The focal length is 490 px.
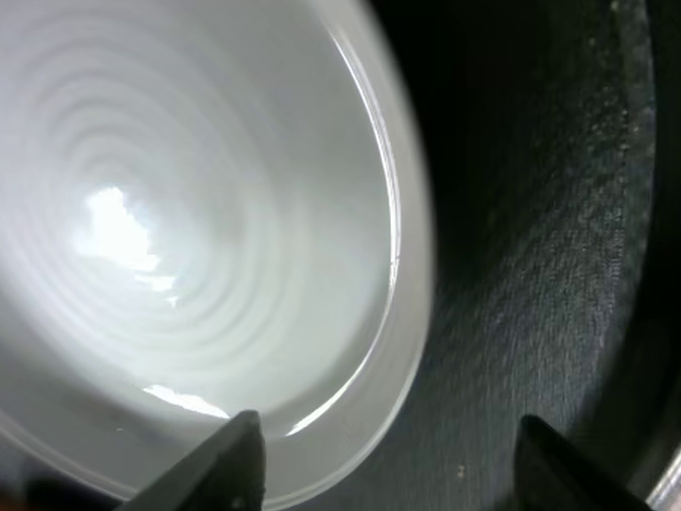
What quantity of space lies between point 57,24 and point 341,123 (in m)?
0.082

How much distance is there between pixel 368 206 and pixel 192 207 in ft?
0.173

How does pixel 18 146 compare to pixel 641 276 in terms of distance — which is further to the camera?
pixel 18 146

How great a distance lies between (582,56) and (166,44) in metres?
0.097

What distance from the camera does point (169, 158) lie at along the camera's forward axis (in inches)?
5.38

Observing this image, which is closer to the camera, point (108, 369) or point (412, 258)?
point (412, 258)

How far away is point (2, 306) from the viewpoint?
0.616 ft

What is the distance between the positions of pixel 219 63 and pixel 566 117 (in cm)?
8.1

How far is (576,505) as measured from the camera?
0.202 ft

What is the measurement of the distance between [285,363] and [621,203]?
3.97 inches

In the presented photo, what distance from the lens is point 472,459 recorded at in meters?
0.137

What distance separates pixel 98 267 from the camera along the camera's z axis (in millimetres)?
162

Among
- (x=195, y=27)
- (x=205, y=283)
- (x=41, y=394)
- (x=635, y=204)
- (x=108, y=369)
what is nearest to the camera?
(x=635, y=204)

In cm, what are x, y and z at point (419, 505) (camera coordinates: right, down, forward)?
(2.5, 7.9, 15.1)

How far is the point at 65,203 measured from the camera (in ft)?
0.514

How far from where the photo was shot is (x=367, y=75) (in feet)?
0.356

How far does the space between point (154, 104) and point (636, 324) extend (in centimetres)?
13.2

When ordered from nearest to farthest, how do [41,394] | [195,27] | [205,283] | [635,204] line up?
[635,204]
[195,27]
[205,283]
[41,394]

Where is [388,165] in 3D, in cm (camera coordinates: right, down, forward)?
(1.2, -2.1, 11.4)

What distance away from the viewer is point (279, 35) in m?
0.112

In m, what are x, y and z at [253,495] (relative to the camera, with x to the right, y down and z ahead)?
(-0.016, 0.045, 0.091)

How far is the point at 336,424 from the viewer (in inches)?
5.94

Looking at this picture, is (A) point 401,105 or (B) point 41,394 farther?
(B) point 41,394
